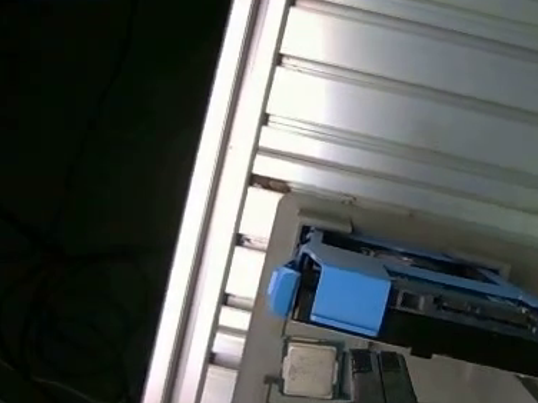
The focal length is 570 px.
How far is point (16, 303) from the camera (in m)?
1.20
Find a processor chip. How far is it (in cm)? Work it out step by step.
Pixel: (308, 363)
Edges: (282, 367), (337, 372)
Apparent size = √((337 - 282)² + (372 - 367)²) = 55 px
Actual size ≈ 3.4 cm
Depth = focal length · actual size / apparent size = 570 · 3.4 / 55 = 35.2 cm
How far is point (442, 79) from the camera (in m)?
0.37
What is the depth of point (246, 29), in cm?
36.6
